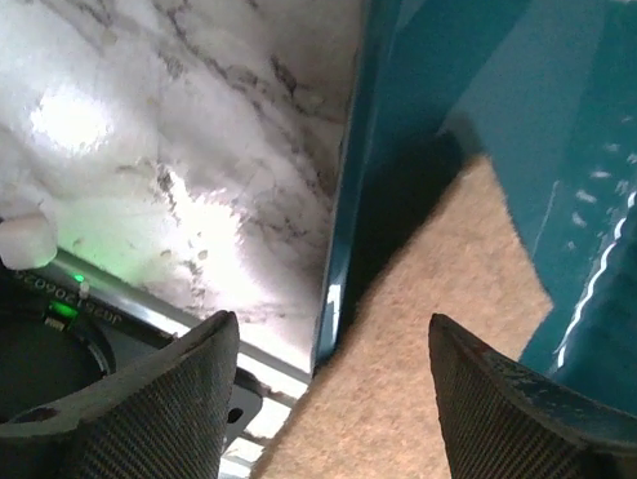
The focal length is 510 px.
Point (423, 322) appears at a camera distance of 18.2 centimetres.
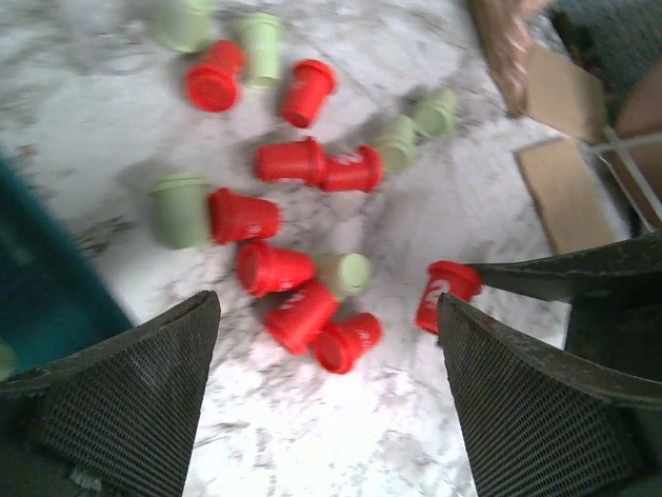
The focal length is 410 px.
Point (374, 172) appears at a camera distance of 30.2 centimetres.
